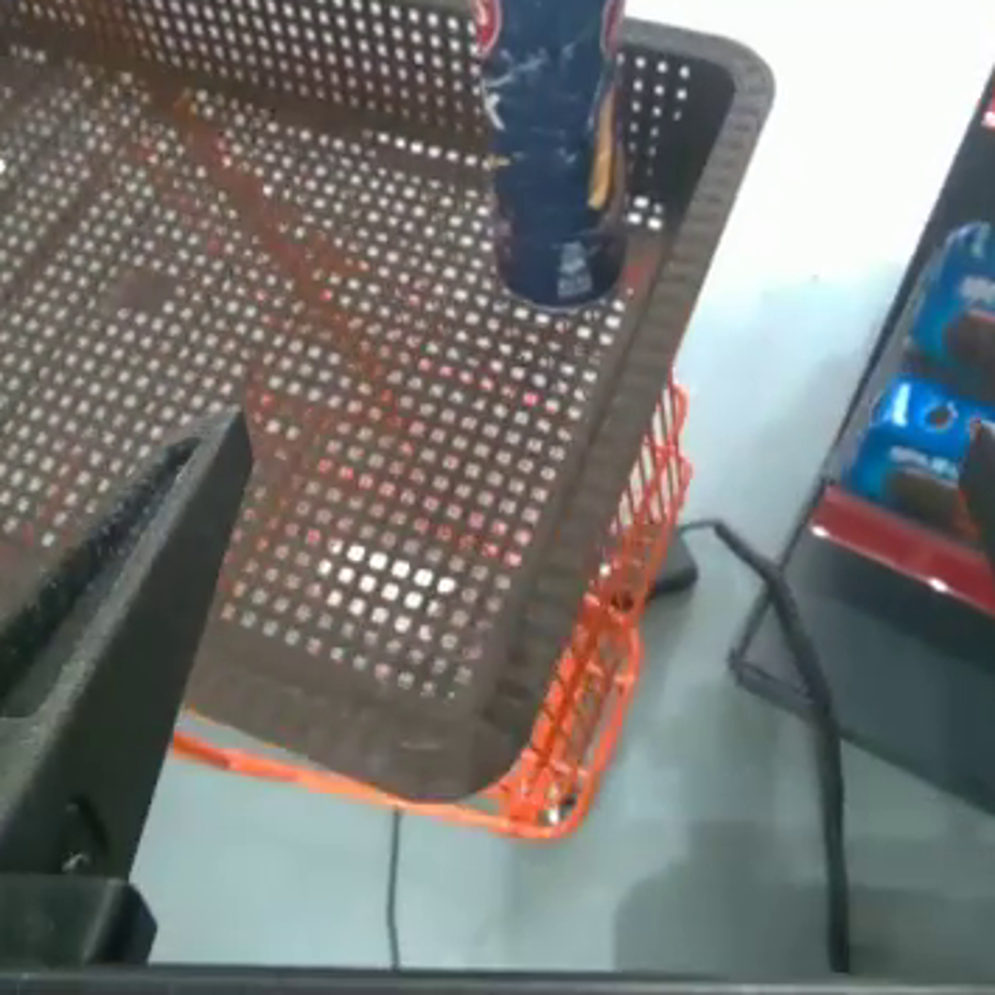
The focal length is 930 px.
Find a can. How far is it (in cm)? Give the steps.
Position in the image: (556, 138)
Edge pixels: (494, 148), (618, 148)
Span in pixels = 618 - 494 = 124 px
Real span ~ 4.8 cm
Distance from the camera = focal length * real span / span in pixels = 930 * 4.8 / 124 = 36.0 cm
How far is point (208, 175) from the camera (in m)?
0.500
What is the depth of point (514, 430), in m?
0.423
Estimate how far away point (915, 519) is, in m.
0.681
